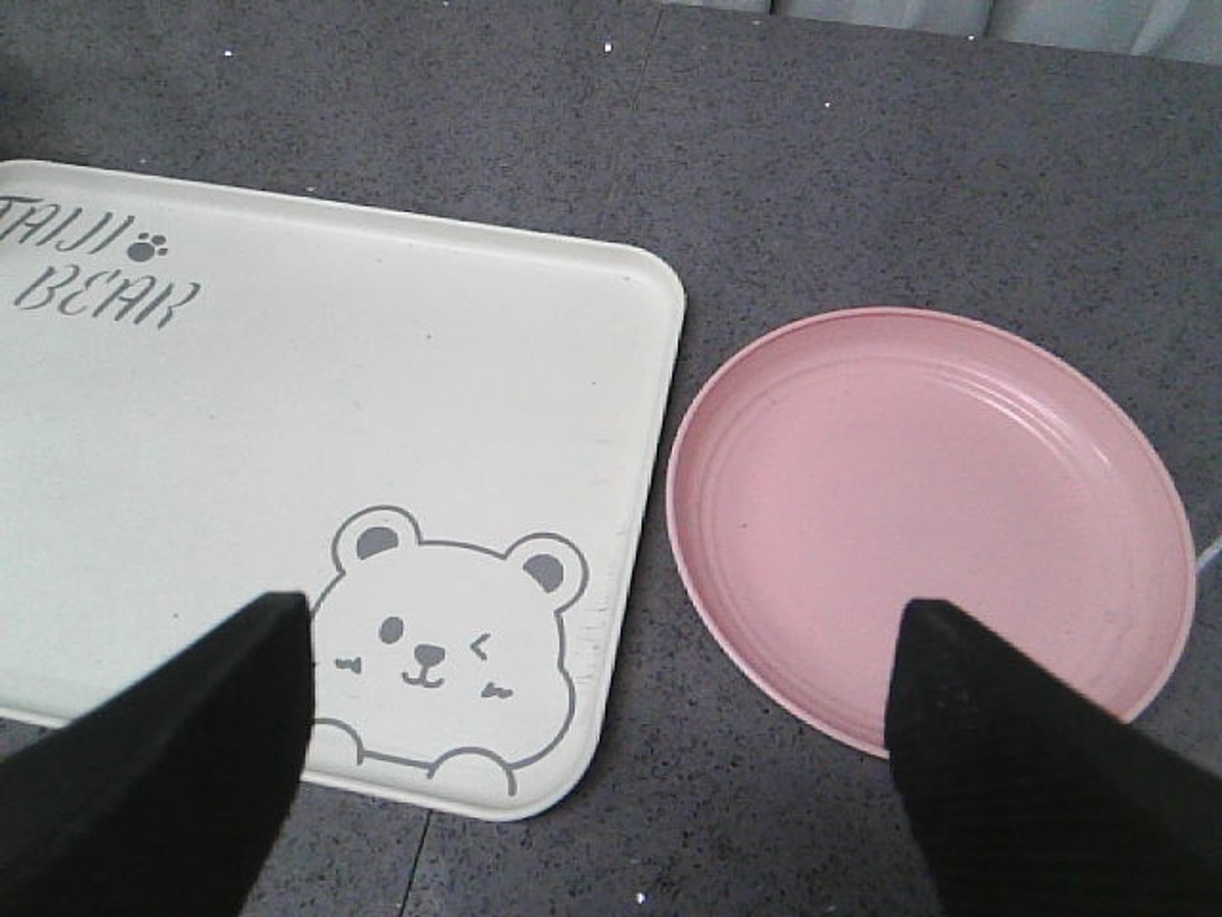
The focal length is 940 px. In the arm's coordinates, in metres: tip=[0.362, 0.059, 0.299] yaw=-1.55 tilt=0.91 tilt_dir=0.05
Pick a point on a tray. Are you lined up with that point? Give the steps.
Tray: pixel (388, 415)
Going straight down, the gripper lands at: (619, 874)
Gap right in the picture ≈ -0.103 m
Gap up in the picture ≈ 0.184 m
Picture right, in the arm's axes = (cos(yaw), sin(yaw)) = (cos(-1.55), sin(-1.55)) = (0.021, -1.000)
Picture up, in the arm's axes = (-sin(yaw), cos(yaw)) = (1.000, 0.021)
Move = gap right × picture right + gap up × picture up = -0.103 × (0.021, -1.000) + 0.184 × (1.000, 0.021) = (0.182, 0.107) m
Target = tip + move = (0.362, 0.059) + (0.182, 0.107) = (0.544, 0.166) m
Distance to move = √(0.182² + 0.107²) = 0.211 m
Lined up (within 0.02 m)? 0.211 ≥ 0.02, so no
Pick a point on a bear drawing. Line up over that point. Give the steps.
Bear drawing: pixel (440, 635)
Going straight down, the gripper lands at: (619, 874)
Gap right in the picture ≈ -0.069 m
Gap up in the picture ≈ 0.083 m
Picture right, in the arm's axes = (cos(yaw), sin(yaw)) = (cos(-1.55), sin(-1.55)) = (0.021, -1.000)
Picture up, in the arm's axes = (-sin(yaw), cos(yaw)) = (1.000, 0.021)
Move = gap right × picture right + gap up × picture up = -0.069 × (0.021, -1.000) + 0.083 × (1.000, 0.021) = (0.082, 0.071) m
Target = tip + move = (0.362, 0.059) + (0.082, 0.071) = (0.444, 0.130) m
Distance to move = √(0.082² + 0.071²) = 0.108 m
Lined up already (within 0.02 m)? 0.108 ≥ 0.02, so no
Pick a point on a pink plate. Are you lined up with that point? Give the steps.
Pink plate: pixel (875, 459)
Going straight down, the gripper lands at: (619, 874)
Gap right in the picture ≈ 0.109 m
Gap up in the picture ≈ 0.163 m
Picture right, in the arm's axes = (cos(yaw), sin(yaw)) = (cos(-1.55), sin(-1.55)) = (0.021, -1.000)
Picture up, in the arm's axes = (-sin(yaw), cos(yaw)) = (1.000, 0.021)
Move = gap right × picture right + gap up × picture up = 0.109 × (0.021, -1.000) + 0.163 × (1.000, 0.021) = (0.165, -0.106) m
Target = tip + move = (0.362, 0.059) + (0.165, -0.106) = (0.527, -0.047) m
Distance to move = √(0.165² + (-0.106)²) = 0.196 m
Lined up (within 0.02 m)? 0.196 ≥ 0.02, so no
